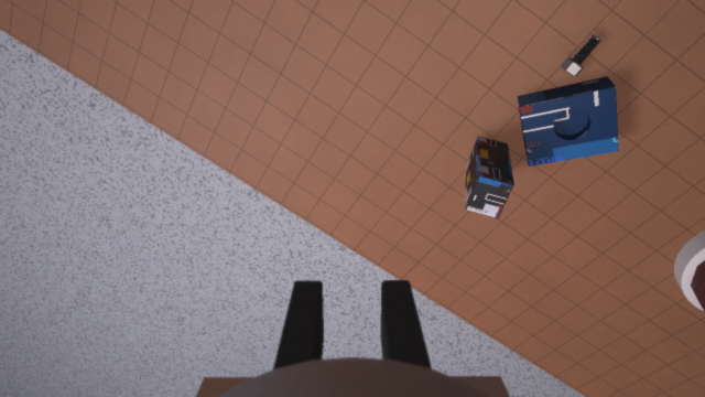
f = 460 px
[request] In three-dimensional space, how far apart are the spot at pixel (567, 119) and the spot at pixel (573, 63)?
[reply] 41 millimetres
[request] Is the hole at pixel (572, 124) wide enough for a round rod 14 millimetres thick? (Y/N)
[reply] Y
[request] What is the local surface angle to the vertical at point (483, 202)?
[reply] 90°
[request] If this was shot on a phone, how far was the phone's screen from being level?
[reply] 34°
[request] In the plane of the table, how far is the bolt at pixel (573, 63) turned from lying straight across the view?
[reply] 61°
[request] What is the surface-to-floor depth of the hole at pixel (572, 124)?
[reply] 9 millimetres
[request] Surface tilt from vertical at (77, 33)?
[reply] 90°
